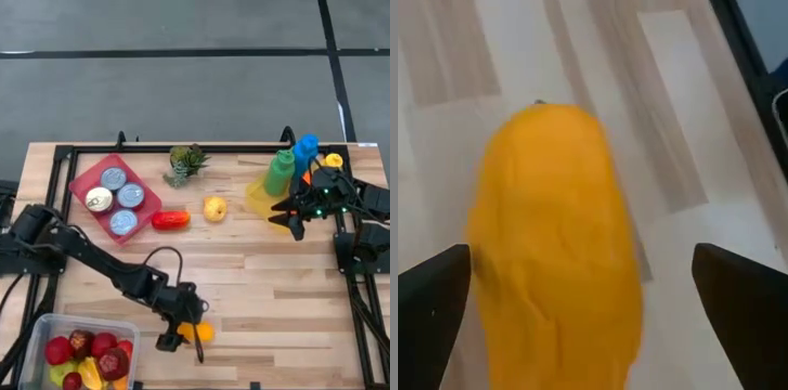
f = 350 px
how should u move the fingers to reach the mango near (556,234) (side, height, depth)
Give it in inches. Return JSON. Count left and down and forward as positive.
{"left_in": 0.4, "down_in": -0.3, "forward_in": 0.1}
